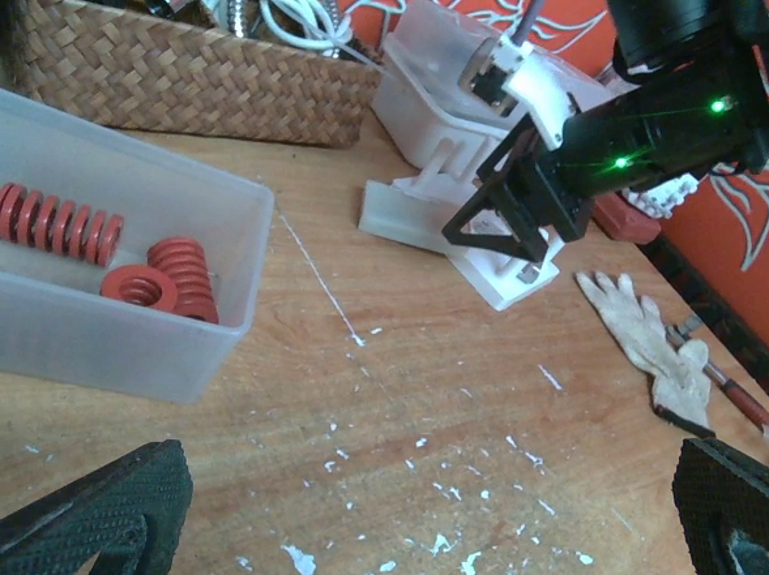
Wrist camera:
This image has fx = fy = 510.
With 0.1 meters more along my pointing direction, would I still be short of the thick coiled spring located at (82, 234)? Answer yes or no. Yes
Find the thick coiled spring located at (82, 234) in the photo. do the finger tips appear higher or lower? Lower
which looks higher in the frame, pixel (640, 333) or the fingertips Pixel (640, 333)
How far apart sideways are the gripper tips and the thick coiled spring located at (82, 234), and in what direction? 0.179 meters to the left
